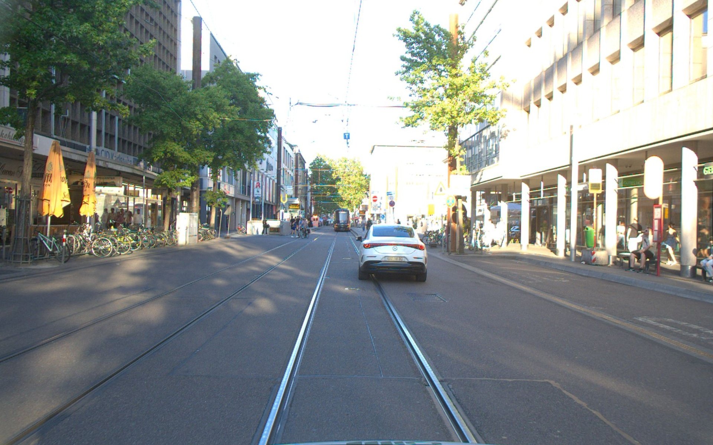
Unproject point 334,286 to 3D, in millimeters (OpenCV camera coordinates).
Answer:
(-668, 1535, 14378)

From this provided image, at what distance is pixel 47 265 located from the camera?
57.6 ft

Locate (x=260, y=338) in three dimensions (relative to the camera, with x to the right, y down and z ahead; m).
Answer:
(-1.35, 1.50, 7.90)

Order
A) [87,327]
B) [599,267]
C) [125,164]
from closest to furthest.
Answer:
[87,327] < [599,267] < [125,164]

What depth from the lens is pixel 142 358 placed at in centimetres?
672

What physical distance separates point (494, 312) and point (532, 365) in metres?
3.87

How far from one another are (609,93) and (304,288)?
15.3m

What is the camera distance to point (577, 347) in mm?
7782

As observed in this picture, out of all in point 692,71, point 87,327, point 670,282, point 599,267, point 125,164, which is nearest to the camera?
point 87,327

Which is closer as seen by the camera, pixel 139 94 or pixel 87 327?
pixel 87 327

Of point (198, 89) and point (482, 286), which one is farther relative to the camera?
point (198, 89)

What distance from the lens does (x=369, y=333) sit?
828 centimetres

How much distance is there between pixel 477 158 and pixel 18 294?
107 feet

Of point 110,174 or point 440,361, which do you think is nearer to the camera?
point 440,361

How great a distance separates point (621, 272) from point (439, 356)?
12.9 metres

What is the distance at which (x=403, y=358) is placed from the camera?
6.84 meters

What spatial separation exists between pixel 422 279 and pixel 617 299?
4.74m

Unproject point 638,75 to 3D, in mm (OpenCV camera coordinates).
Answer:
(9703, -4803, 21075)

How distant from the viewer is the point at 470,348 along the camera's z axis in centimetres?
747

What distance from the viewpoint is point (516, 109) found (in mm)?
33168

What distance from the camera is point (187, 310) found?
10.3m

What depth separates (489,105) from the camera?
101 ft

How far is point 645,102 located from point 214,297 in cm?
1518
